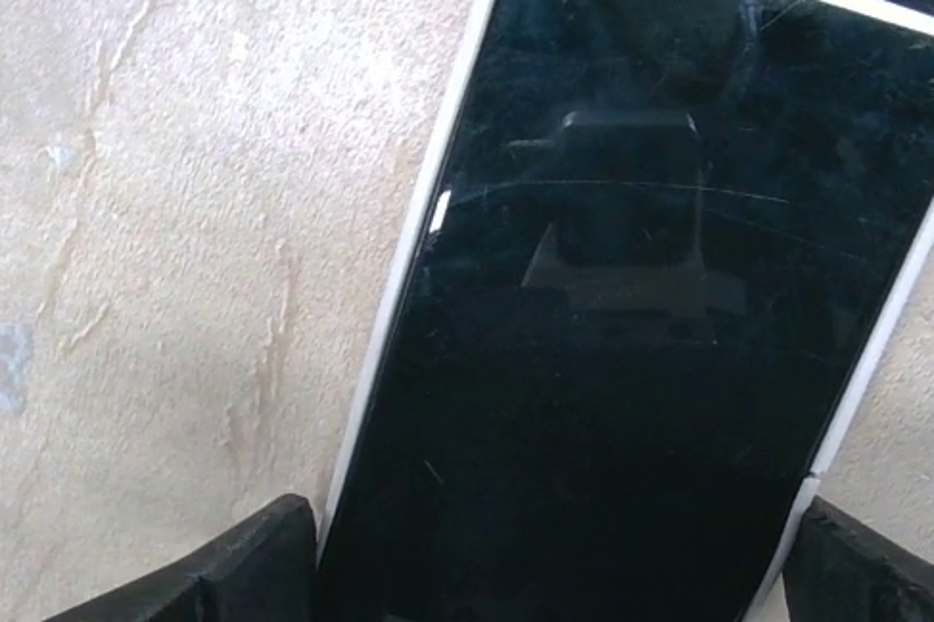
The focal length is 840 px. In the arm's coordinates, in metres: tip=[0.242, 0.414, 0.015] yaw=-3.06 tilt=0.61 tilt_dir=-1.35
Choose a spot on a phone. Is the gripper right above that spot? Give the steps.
Phone: at (716, 112)
Going straight down, the gripper lands at: (551, 513)
Gap right in the picture ≈ 0.025 m
Gap up in the picture ≈ 0.066 m
Picture right, in the arm's axes = (cos(yaw), sin(yaw)) = (cos(-3.06), sin(-3.06)) = (-0.997, -0.082)
Picture up, in the arm's axes = (-sin(yaw), cos(yaw)) = (0.082, -0.997)
Move = gap right * picture right + gap up * picture up = 0.025 * (-0.997, -0.082) + 0.066 * (0.082, -0.997) = (-0.020, -0.068) m
New position = tip + move = (0.242, 0.414) + (-0.020, -0.068) = (0.222, 0.346) m
Length of the move = sqrt((-0.020)^2 + (-0.068)^2) = 0.071 m
Lined up (within 0.02 m)? 0.071 >= 0.02, so no
